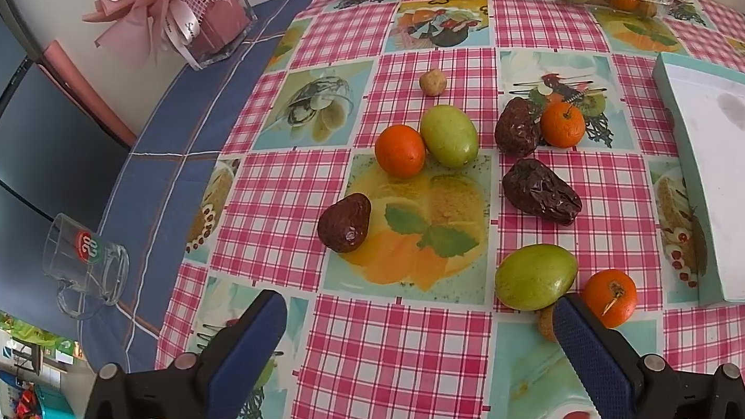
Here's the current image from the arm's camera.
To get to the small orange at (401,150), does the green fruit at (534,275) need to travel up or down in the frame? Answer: Up
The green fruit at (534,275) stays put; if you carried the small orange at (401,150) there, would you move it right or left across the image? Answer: Right
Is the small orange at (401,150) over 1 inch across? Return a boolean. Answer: True
